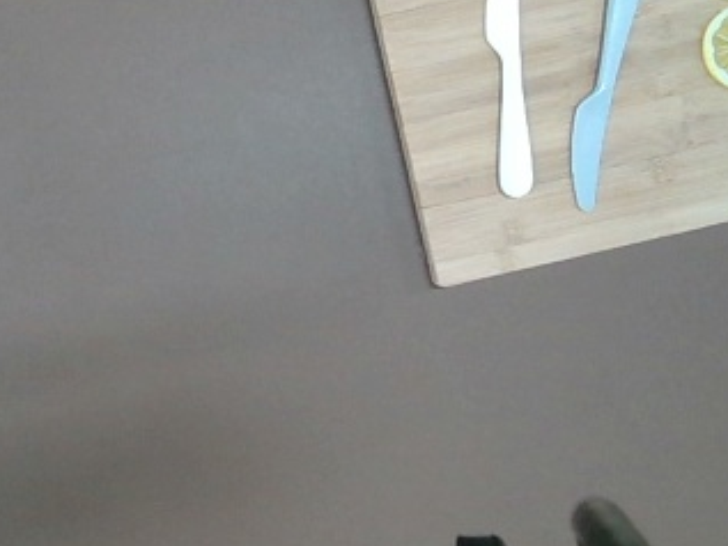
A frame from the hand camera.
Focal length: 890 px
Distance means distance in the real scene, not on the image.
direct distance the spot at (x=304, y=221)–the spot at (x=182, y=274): 4 in
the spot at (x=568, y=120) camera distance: 24 in
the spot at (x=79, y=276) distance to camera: 23 in
